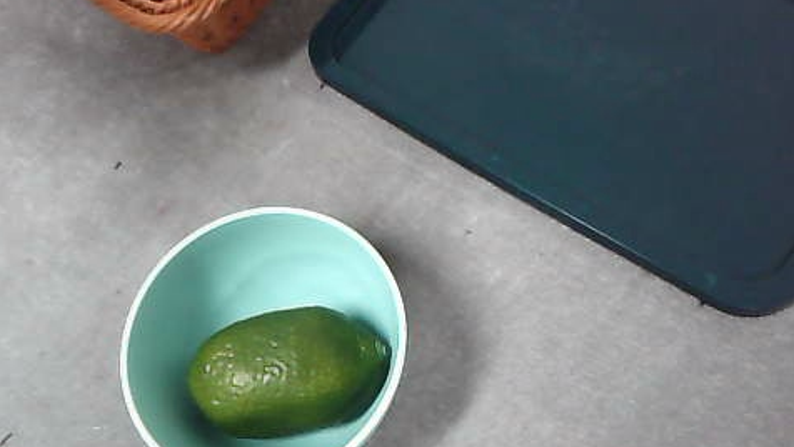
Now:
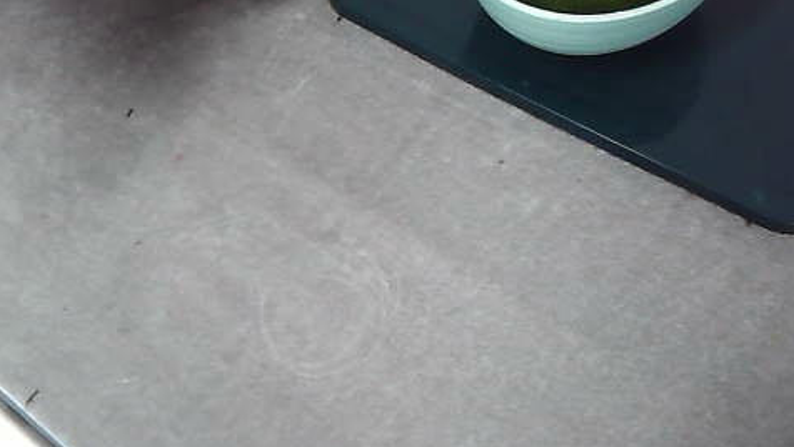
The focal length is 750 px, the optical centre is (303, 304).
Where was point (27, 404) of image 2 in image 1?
[0, 446]
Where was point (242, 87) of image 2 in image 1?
[226, 146]
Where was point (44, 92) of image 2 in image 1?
[37, 141]
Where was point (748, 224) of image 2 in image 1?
[701, 305]
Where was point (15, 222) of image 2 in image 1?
[1, 267]
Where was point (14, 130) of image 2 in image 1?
[5, 177]
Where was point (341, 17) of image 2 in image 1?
[324, 84]
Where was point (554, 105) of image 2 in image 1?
[520, 181]
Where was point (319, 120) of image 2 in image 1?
[297, 183]
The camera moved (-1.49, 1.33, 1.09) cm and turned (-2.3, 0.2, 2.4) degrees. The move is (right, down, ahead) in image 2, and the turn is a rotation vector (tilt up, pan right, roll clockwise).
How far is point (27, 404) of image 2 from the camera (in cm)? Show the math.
In image 1: (0, 446)
Lens distortion: small
Without the rotation = (0, 446) rotated by (2.3, -0.2, -2.4) degrees = (5, 428)
Shift in y = 428 - 404 = 24 px
Pixels from centre = 428 - 304 = 124 px
Depth = (focal length × move down - pixels from centre × move ahead) / shift = (750 × 1.33 - 124 × 1.09) / 24 = (997.5 - 135.16) / 24 = 862.34 / 24 = 35.9 cm
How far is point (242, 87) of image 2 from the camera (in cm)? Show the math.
In image 1: (226, 146)
Lens distortion: small
Without the rotation = (226, 146) rotated by (2.3, -0.2, -2.4) degrees = (215, 118)
Shift in y = 118 - 87 = 31 px
Pixels from centre = 118 - 304 = -186 px
Depth = (focal length × move down - pixels from centre × move ahead) / shift = (750 × 1.33 - (-186) × 1.09) / 31 = (997.5 - (-202.74)) / 31 = 1200.24 / 31 = 38.7 cm
